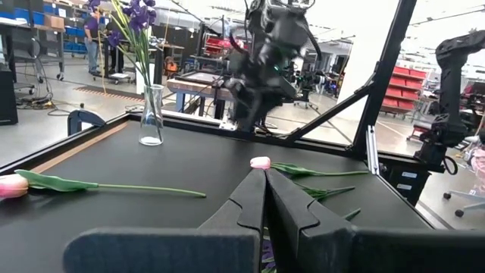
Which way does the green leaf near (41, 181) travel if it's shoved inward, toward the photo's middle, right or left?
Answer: right
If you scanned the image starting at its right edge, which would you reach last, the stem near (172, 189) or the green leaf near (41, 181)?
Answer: the green leaf
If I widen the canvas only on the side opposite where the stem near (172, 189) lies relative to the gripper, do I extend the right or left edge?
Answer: right
